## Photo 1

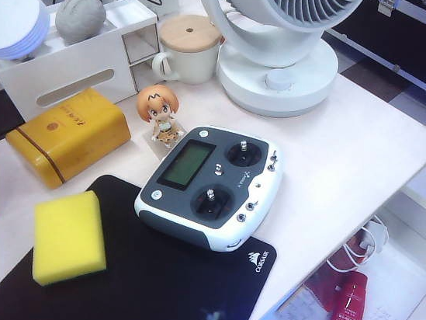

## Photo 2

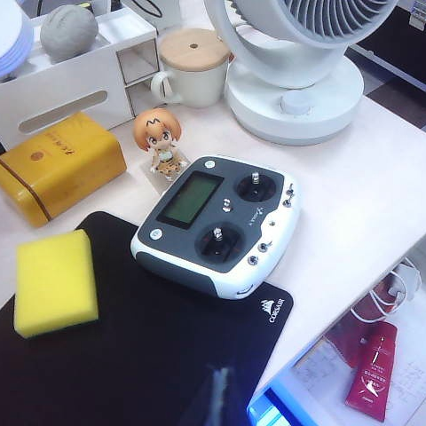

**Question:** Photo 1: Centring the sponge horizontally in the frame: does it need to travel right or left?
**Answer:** right

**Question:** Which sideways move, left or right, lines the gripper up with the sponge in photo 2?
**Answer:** left

